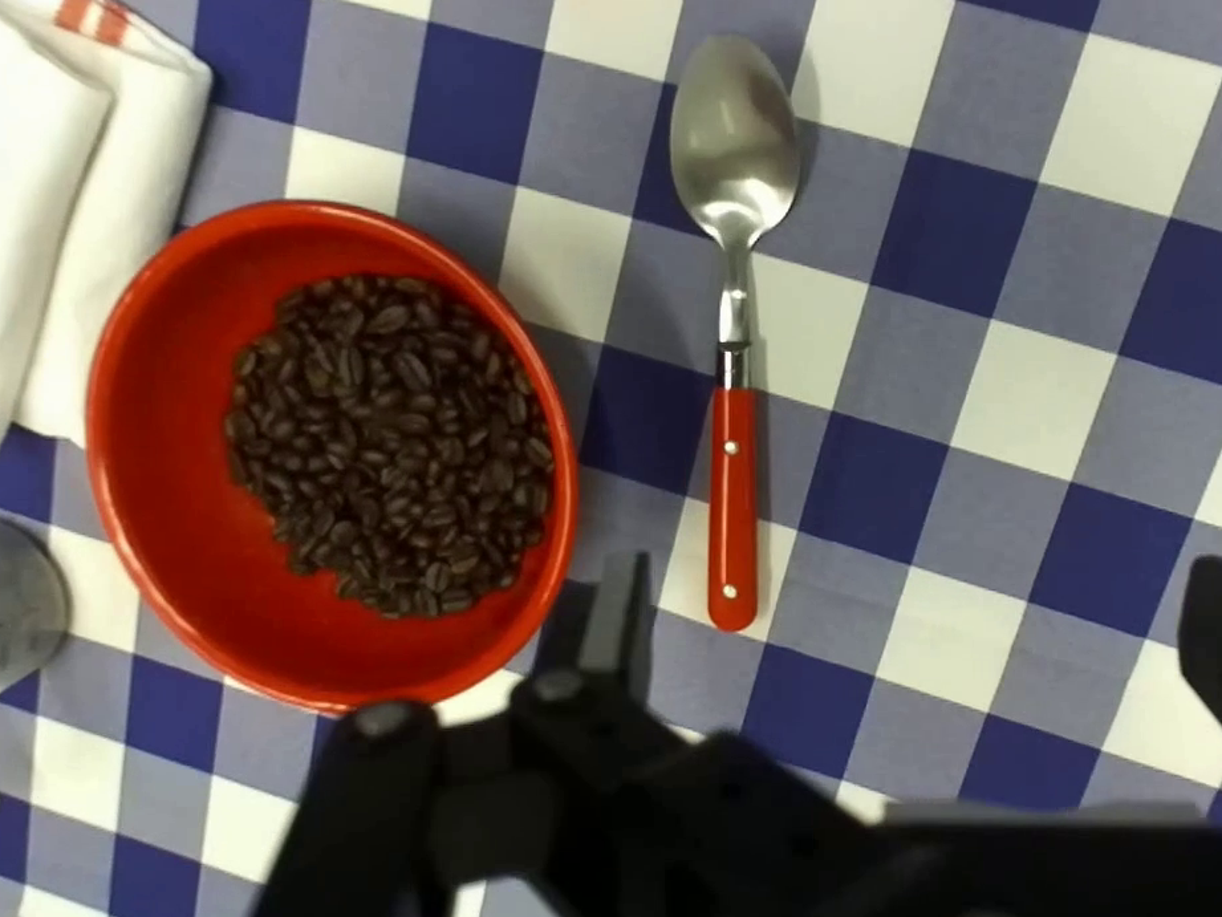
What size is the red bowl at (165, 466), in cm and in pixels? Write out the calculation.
Physical size ≈ 15.9 cm
Edges: (211, 218), (450, 696)
Size in the image = √((450 - 211)² + (696 - 218)²) = 534 px
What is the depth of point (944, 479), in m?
0.324
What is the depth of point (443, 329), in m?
0.315
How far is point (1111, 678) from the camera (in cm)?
33.1
